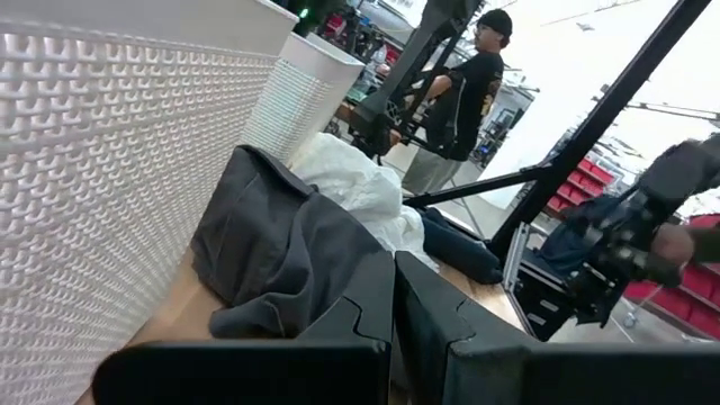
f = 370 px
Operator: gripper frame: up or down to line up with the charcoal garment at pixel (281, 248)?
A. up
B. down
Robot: B.
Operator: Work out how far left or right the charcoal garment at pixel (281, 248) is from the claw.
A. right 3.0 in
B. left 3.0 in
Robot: B.
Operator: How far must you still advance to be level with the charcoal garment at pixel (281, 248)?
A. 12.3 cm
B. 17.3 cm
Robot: B.
